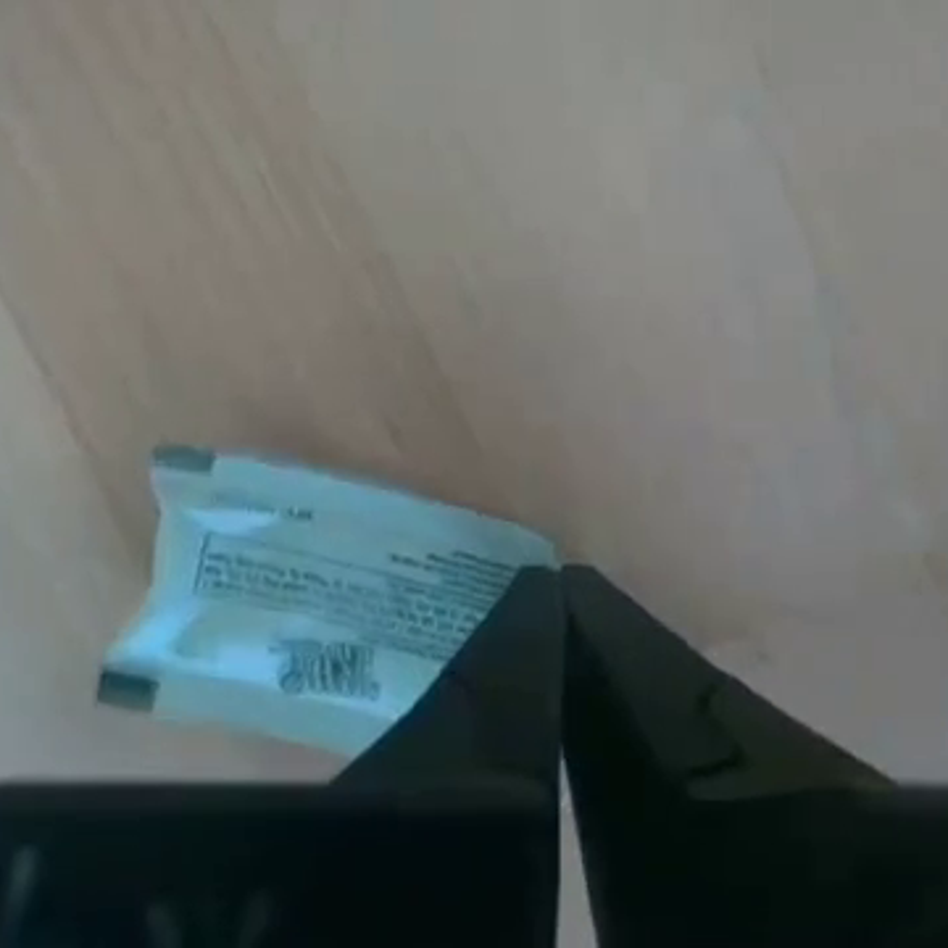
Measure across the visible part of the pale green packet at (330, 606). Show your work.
Physical span ≈ 3.5 cm
Opposite edges: (298, 740), (361, 482)
Span in pixels = √((361 − 298)² + (740 − 482)²) = 266 px
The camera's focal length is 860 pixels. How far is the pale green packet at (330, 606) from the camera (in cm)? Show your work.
Depth = focal length × physical span / span in pixels = 860 × 3.5 / 266 = 11.3 cm
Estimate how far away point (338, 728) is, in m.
0.11
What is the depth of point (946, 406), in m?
0.10
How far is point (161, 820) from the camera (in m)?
0.04
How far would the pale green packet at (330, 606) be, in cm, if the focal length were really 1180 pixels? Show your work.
Depth = focal length × physical span / span in pixels = 1180 × 3.5 / 266 = 15.5 cm
